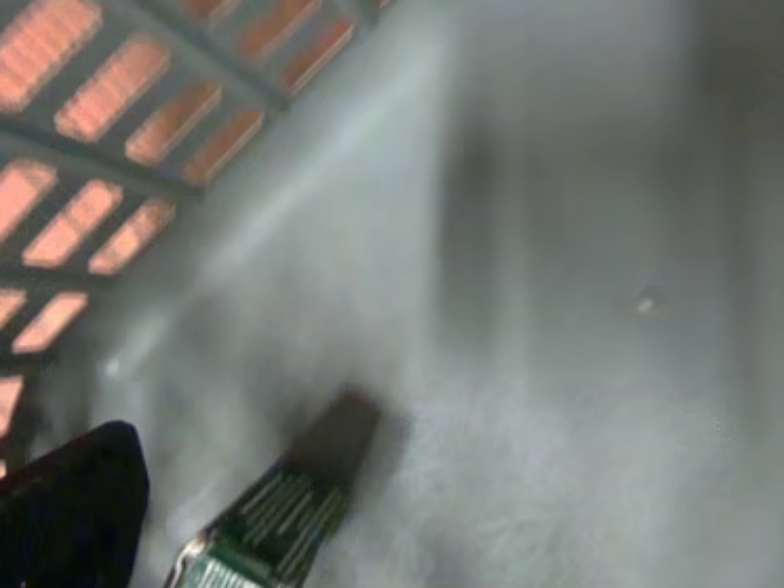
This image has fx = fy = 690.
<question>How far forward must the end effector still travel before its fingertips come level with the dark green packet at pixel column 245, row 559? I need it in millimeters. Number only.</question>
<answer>28</answer>
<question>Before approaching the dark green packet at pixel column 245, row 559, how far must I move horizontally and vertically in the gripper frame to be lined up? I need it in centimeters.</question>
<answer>left by 4.7 and down by 5.6</answer>
